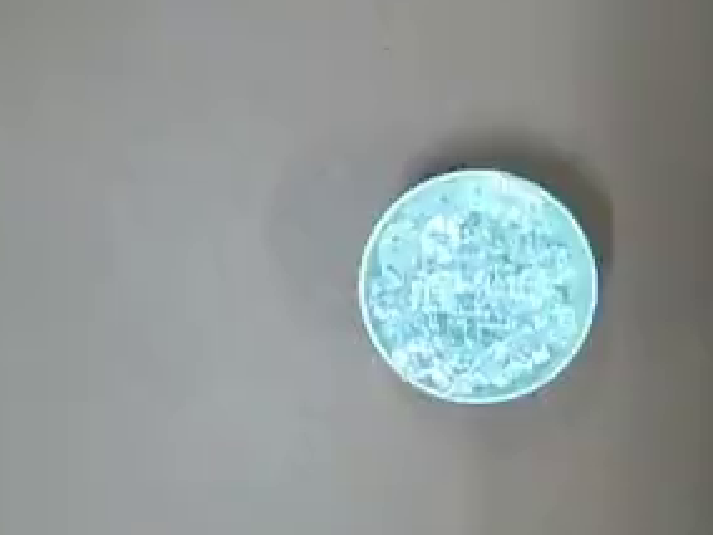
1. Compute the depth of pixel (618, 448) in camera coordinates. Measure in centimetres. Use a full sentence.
From the viewpoint of this photo, pixel (618, 448) is 60.9 cm away.
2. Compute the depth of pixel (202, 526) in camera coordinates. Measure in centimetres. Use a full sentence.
From the viewpoint of this photo, pixel (202, 526) is 65.2 cm away.
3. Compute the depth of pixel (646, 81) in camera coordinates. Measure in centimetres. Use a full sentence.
From the viewpoint of this photo, pixel (646, 81) is 57.0 cm away.
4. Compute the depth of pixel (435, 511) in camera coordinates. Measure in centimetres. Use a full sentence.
From the viewpoint of this photo, pixel (435, 511) is 63.1 cm away.
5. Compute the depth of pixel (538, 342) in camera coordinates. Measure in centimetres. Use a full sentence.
From the viewpoint of this photo, pixel (538, 342) is 56.3 cm away.
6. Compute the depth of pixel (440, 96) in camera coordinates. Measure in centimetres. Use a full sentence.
From the viewpoint of this photo, pixel (440, 96) is 58.7 cm away.
